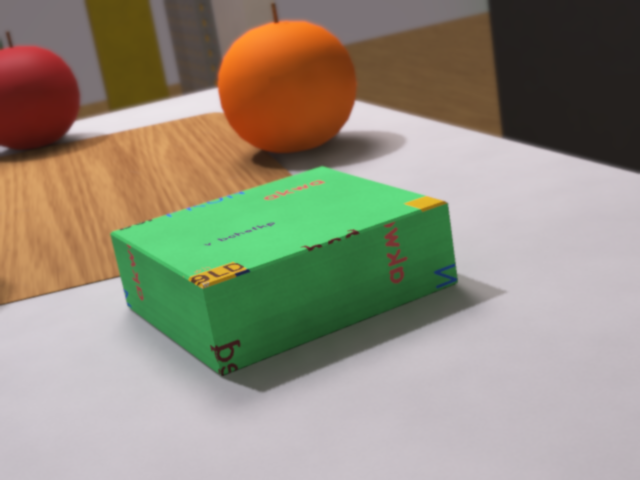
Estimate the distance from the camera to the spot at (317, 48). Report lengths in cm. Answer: about 49.9 cm
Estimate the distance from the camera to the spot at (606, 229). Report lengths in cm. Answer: about 35.6 cm
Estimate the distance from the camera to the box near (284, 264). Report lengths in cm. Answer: about 29.7 cm
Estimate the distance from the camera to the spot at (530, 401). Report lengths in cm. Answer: about 25.3 cm
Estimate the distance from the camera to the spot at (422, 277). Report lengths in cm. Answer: about 32.3 cm
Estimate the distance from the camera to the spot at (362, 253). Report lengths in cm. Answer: about 31.0 cm
